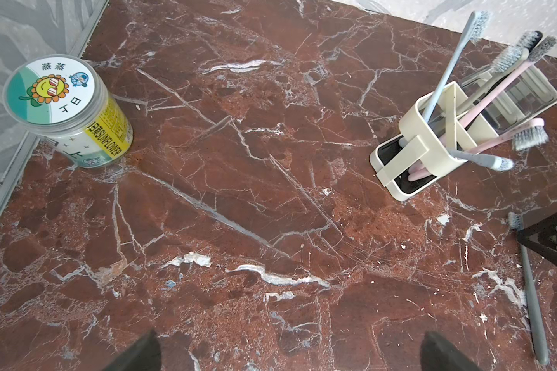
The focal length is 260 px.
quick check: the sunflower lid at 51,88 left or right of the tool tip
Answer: left
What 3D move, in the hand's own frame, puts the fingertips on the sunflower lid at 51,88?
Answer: left: 233 mm, then up: 63 mm, then forward: 211 mm
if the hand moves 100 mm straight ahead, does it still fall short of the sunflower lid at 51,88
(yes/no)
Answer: yes
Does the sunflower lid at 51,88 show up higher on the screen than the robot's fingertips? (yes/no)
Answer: yes
